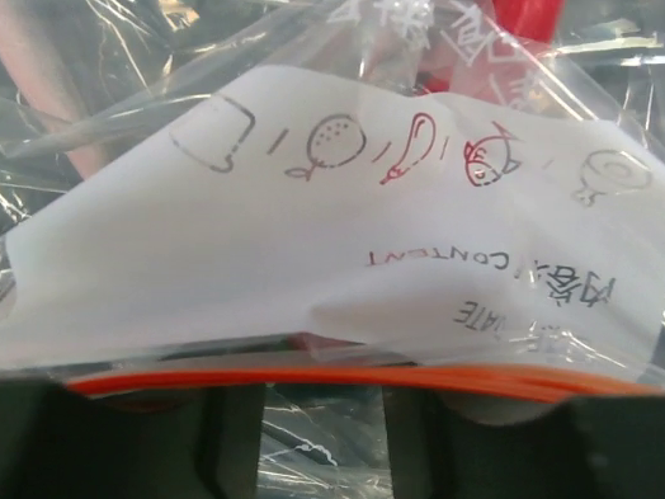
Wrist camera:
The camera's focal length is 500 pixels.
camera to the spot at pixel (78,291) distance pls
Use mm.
83 mm
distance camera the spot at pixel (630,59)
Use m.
0.153 m
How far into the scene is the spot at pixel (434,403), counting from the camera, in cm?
7.3 cm
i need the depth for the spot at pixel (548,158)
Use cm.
9.3 cm
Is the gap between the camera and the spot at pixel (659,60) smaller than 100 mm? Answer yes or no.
no
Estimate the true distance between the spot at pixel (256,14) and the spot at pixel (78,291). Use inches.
3.9 in
